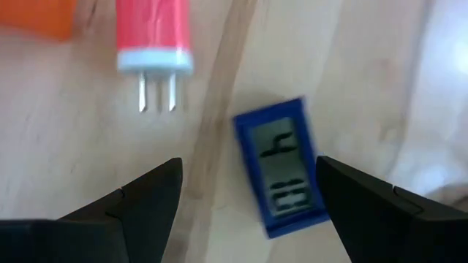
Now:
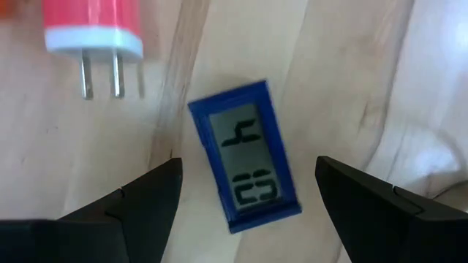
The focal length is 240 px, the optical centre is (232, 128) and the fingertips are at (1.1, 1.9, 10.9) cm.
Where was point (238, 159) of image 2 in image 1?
[275, 169]
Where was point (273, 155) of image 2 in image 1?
[305, 165]
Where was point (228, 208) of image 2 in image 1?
[265, 214]
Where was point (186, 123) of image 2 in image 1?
[226, 135]
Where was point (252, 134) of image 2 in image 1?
[288, 146]
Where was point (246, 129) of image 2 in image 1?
[283, 141]
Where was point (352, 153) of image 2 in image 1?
[375, 164]
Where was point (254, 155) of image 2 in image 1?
[290, 165]
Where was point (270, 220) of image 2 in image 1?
[304, 227]
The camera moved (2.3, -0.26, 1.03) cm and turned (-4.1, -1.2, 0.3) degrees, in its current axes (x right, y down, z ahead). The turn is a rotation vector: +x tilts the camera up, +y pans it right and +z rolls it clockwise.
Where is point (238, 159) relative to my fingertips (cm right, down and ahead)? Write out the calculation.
In image 1: (275, 169)
Lens distortion: small
With the camera's turn undone = (275, 169) rotated by (4.1, 1.2, -0.3) degrees = (280, 151)
Disparity in x = 280 − 238 = 42 px
Pixels from centre = 280 − 232 = 48 px
Depth = (focal length × move right − pixels from centre × move ahead) / disparity = (240 × 2.3 − 48 × 1.03) / 42 = (552 − 49.44) / 42 = 502.56 / 42 = 12.0 cm
Right of the camera = (x − centre x) × depth / focal length = (238 − 232) × 12.0 / 240 = 0.3 cm
Down from the camera = (y − centre y) × depth / focal length = (159 − 128) × 12.0 / 240 = 1.6 cm
Offset = (right, down, depth) − fingertips = (0.3, 1.6, 12.0) − (1.1, 1.9, 10.9) = (-0.8, -0.3, 1.1) cm
Would closing now pinch that exact spot? maybe
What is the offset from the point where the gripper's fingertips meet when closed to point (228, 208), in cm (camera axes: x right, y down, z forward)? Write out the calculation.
In image 1: (265, 214)
Lens distortion: small
With the camera's turn undone = (265, 214) rotated by (4.1, 1.2, -0.3) degrees = (270, 195)
Disparity in x = 270 − 228 = 42 px
Pixels from centre = 270 − 232 = 38 px
Depth = (focal length × move right − pixels from centre × move ahead) / disparity = (240 × 2.3 − 38 × 1.03) / 42 = (552 − 39.14) / 42 = 512.86 / 42 = 12.2 cm
Right of the camera = (x − centre x) × depth / focal length = (228 − 232) × 12.2 / 240 = -0.2 cm
Down from the camera = (y − centre y) × depth / focal length = (208 − 128) × 12.2 / 240 = 4.1 cm
Offset = (right, down, depth) − fingertips = (-0.2, 4.1, 12.2) − (1.1, 1.9, 10.9) = (-1.3, 2.2, 1.3) cm
Would closing now pinch that exact spot? no
